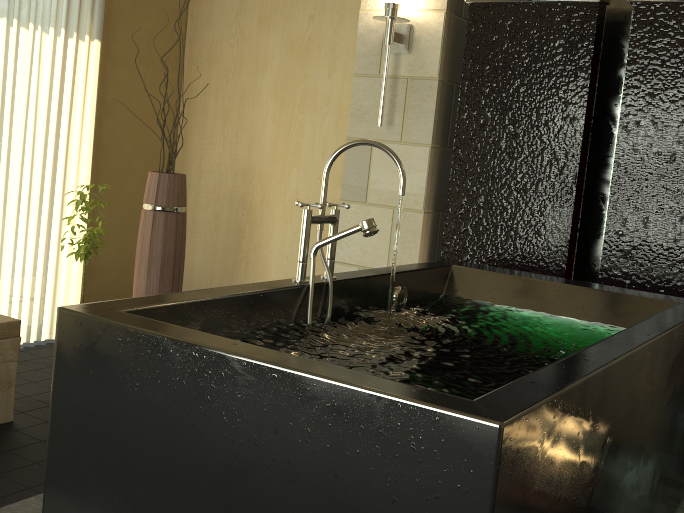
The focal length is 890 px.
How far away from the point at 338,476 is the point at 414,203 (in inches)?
105

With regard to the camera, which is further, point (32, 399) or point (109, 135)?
point (109, 135)

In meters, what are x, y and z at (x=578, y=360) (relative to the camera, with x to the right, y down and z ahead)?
(0.53, 0.23, 2.02)

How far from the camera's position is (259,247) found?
16.6 ft

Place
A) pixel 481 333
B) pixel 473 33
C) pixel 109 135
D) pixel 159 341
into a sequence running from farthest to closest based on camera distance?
pixel 109 135
pixel 473 33
pixel 481 333
pixel 159 341

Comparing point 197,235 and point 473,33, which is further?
point 197,235

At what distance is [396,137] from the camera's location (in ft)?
13.8

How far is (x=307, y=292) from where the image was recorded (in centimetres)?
272

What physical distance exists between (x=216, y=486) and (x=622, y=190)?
2.49m

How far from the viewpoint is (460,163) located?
13.3ft

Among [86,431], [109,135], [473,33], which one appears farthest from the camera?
[109,135]

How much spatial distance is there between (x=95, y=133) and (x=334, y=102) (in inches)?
51.8

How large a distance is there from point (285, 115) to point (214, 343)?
327 cm

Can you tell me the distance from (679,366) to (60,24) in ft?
10.9

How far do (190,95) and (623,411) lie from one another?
371cm

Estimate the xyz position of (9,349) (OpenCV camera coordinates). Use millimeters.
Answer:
(-1265, 354, 3350)

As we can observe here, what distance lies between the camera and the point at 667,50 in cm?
358

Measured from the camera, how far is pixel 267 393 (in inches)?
67.0

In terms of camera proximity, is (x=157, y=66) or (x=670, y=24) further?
(x=157, y=66)

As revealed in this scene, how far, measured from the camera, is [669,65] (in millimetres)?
3579

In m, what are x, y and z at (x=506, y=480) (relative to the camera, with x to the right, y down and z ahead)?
(0.28, 0.38, 1.51)

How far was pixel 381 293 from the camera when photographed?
3.14m

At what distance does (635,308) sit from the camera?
324cm
